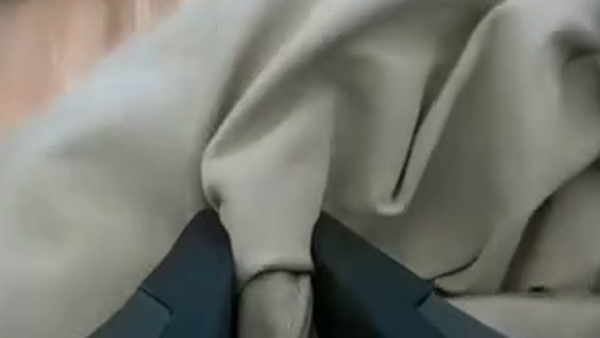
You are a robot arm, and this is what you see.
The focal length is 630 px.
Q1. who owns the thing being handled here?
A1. There's no way to tell from the photo who it belongs to.

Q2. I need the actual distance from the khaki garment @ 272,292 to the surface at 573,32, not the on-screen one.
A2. 7.7 centimeters

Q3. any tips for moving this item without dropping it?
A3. Pinch a thick fold, lift slowly

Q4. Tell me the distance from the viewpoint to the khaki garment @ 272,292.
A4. 8.6 centimeters

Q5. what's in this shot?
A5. A close-up of rumpled beige-khaki fabric with a fold of it between two dark gripper fingers, and a blurry brownish, wood-like surface in the top left corner.

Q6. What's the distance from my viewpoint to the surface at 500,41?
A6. 12.2 centimeters

